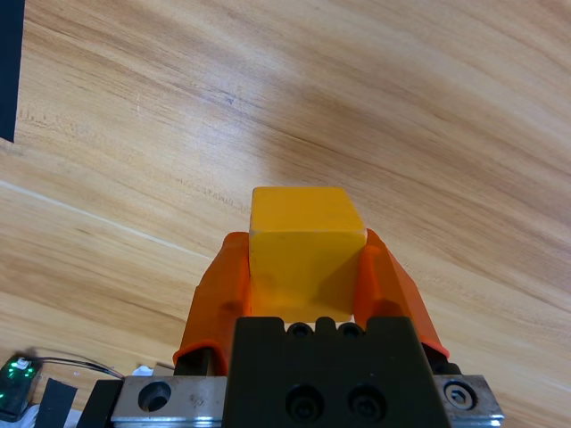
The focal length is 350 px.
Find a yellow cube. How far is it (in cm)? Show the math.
Pixel: (308, 232)
Endpoints: (250, 254), (359, 254)
Apparent size = 359 - 250 = 109 px
Real size: about 3.8 cm
Distance = focal length * real size / apparent size = 350 * 3.8 / 109 = 12.2 cm
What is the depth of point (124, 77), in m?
0.180
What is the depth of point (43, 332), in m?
0.268
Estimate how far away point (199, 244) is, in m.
0.227
